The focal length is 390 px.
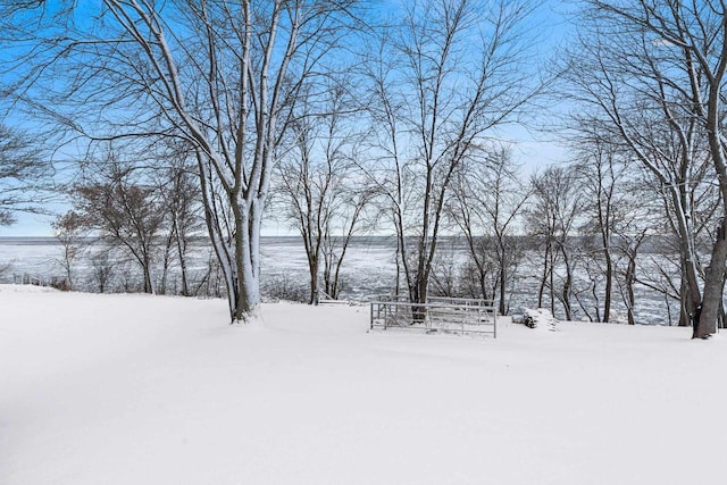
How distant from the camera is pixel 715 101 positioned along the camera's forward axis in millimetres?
7453

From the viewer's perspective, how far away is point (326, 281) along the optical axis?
2453 cm

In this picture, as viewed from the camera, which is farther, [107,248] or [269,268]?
[269,268]

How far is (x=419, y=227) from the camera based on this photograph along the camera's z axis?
1875cm

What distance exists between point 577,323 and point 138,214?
2363 cm

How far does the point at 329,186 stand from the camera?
19.8 metres

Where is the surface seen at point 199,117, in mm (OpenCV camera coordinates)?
(-3653, -2781, 8586)

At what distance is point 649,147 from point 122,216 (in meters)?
25.6

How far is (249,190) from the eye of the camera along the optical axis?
7.49m

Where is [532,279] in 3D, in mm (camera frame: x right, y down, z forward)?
(15633, 3474, 35750)

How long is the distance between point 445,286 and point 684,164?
64.9 ft

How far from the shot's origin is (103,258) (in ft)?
93.1

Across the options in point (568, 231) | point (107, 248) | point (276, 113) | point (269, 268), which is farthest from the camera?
point (269, 268)

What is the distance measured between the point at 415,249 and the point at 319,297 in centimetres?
594

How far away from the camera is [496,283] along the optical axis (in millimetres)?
24625

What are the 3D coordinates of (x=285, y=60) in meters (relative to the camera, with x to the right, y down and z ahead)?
(-1.55, -3.61, 7.67)

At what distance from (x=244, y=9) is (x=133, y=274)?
37.4m

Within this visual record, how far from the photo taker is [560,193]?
22.0 m

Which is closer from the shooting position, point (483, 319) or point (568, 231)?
point (483, 319)

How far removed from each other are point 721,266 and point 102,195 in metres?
25.4

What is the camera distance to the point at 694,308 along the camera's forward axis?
852 cm

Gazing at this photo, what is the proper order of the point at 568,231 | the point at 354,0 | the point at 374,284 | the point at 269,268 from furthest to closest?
the point at 269,268 → the point at 374,284 → the point at 568,231 → the point at 354,0

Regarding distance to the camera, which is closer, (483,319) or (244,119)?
(244,119)
